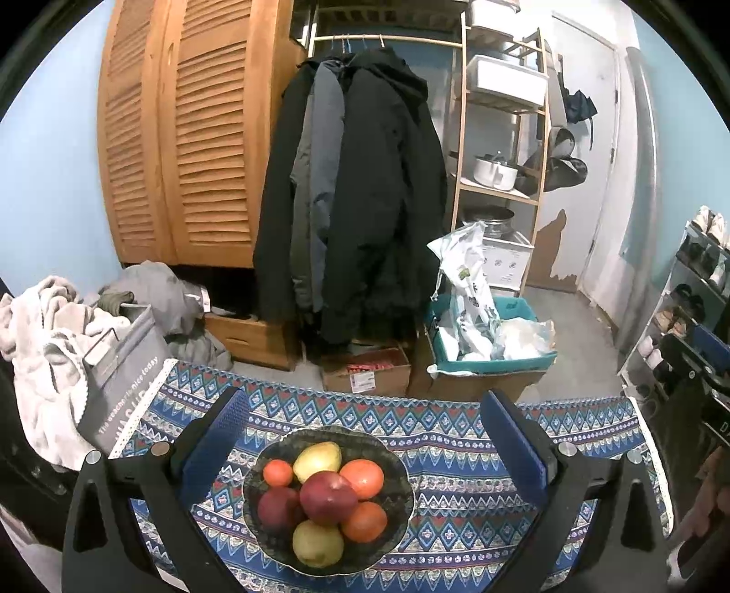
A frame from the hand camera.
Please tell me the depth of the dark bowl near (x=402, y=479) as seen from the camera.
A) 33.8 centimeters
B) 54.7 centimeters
A
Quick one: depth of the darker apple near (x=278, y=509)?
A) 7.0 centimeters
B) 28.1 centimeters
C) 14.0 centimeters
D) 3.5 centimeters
B
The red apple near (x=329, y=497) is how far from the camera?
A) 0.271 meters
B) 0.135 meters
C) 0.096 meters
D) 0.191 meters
A
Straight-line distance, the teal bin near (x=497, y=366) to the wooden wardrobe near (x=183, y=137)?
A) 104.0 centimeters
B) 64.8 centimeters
A
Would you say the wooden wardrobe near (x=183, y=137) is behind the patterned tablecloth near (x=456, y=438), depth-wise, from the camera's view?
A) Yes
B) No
A
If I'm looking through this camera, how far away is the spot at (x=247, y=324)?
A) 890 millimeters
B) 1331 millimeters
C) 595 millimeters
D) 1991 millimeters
A
